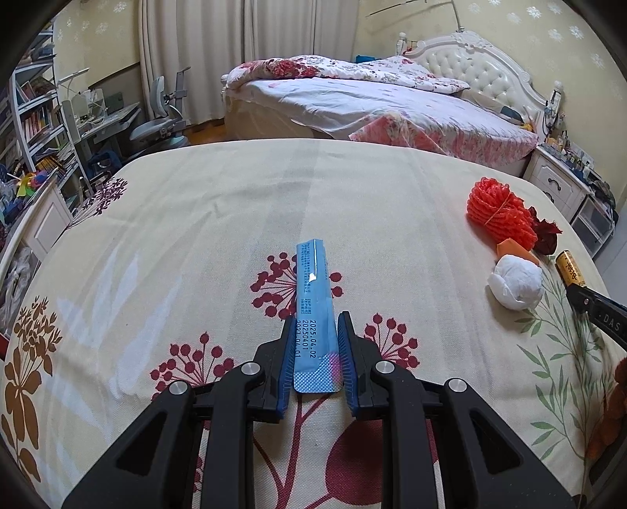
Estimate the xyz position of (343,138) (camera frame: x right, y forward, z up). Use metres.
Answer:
(0.058, 0.478, 0.277)

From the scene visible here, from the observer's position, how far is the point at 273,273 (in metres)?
0.15

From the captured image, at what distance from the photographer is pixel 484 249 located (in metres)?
0.18

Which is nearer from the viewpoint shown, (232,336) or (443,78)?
(232,336)

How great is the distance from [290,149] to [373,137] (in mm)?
213

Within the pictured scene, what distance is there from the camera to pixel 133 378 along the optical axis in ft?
0.32

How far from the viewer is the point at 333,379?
10.1cm

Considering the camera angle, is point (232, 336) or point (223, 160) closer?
point (232, 336)

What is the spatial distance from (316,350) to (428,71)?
270.5 cm

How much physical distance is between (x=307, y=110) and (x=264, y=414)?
0.72 metres

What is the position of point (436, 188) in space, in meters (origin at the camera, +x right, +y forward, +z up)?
(0.132, 0.234, 0.083)

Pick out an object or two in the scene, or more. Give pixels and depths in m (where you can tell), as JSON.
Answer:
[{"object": "long blue sachet", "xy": [314, 313], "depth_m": 0.118}, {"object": "gold bottle", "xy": [570, 270]}, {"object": "cream floral tablecloth", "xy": [196, 235], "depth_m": 0.173}]

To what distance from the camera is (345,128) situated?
1.561 ft

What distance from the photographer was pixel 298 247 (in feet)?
0.48

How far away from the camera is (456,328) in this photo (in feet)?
0.42

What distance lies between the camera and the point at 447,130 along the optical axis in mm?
545

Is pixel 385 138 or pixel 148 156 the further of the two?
pixel 385 138

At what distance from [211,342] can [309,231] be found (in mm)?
103
